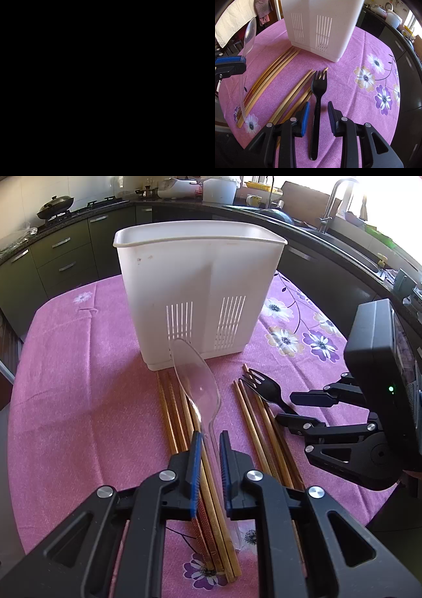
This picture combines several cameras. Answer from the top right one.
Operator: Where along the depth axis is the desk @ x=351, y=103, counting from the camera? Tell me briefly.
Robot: Roughly 13.4 cm.
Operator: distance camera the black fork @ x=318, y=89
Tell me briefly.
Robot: Depth: 13.4 cm.
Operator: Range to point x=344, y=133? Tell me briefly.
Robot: Somewhere near 6.1 cm.
